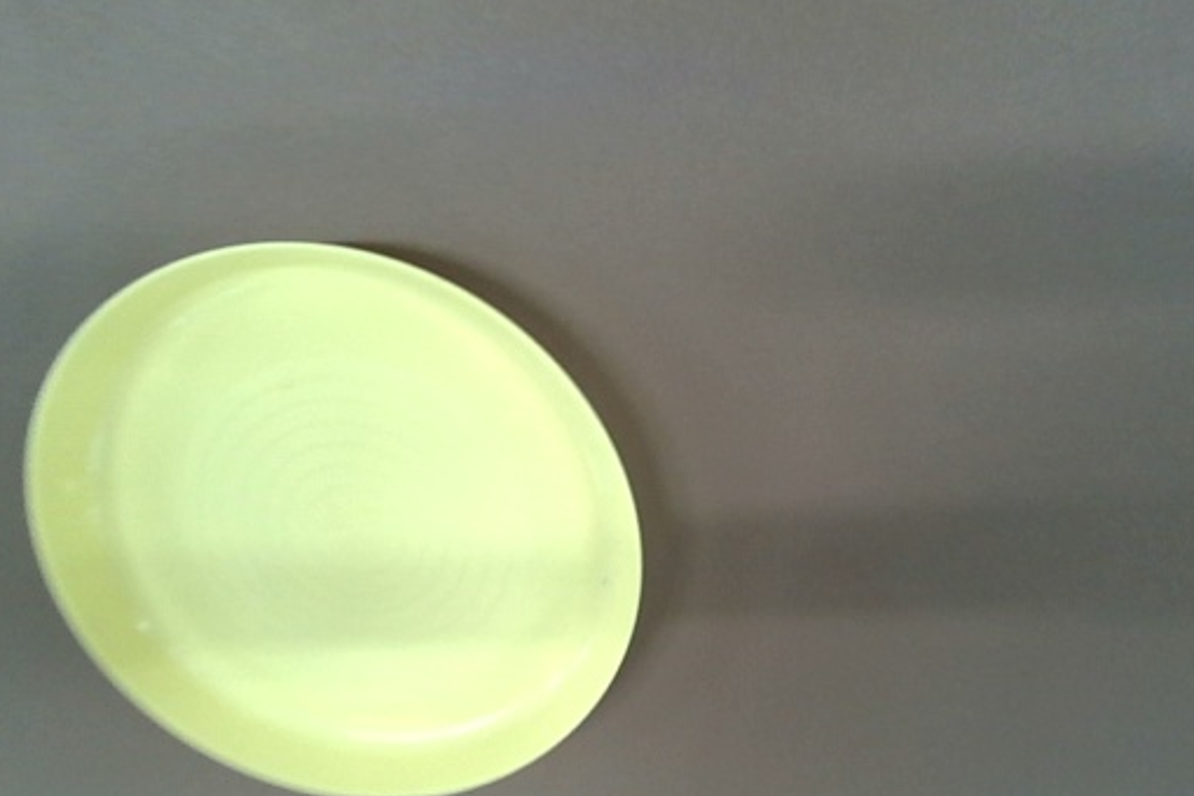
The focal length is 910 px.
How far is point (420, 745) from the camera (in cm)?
31.5
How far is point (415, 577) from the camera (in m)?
0.292
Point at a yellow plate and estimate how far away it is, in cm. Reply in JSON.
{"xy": [331, 511], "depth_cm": 28.4}
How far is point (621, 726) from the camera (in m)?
0.316
